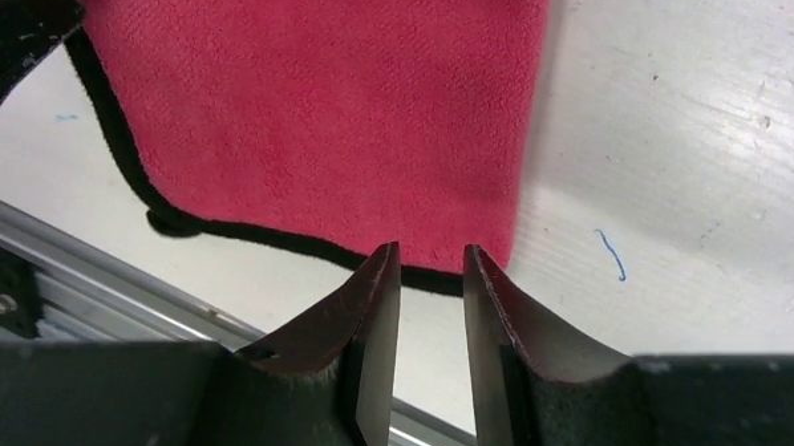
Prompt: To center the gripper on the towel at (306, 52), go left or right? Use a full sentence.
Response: Relative to my fingers, the towel at (306, 52) is on my left.

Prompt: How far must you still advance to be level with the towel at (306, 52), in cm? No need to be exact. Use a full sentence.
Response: Counting only the direction the gripper points, the towel at (306, 52) is ahead of the jaw tips by 6 cm.

